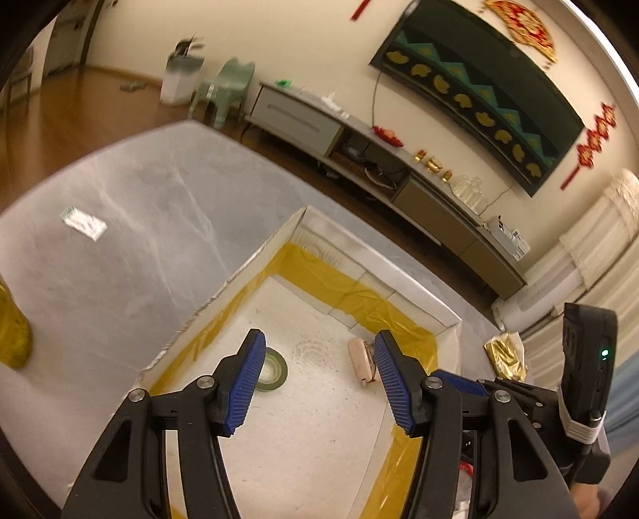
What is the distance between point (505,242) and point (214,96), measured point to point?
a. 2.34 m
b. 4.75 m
a
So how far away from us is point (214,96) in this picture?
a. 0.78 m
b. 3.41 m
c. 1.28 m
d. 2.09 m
c
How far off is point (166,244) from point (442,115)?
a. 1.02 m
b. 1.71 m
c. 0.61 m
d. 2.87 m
b
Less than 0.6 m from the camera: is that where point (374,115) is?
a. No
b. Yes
a
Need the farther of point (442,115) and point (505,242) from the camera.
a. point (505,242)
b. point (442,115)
a
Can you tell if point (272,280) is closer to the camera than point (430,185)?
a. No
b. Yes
b
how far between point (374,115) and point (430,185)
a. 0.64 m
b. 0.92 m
a
